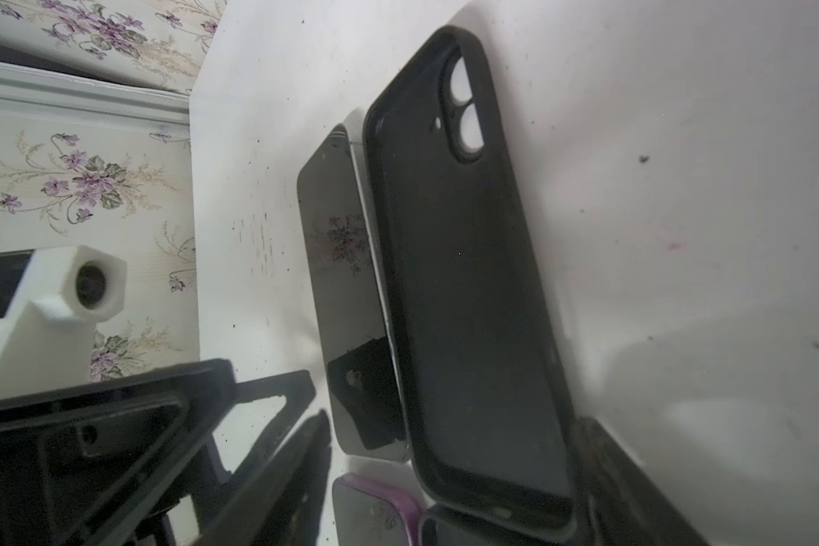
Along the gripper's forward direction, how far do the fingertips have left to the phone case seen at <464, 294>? 4.8 centimeters.
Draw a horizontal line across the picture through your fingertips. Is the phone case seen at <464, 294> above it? Yes.
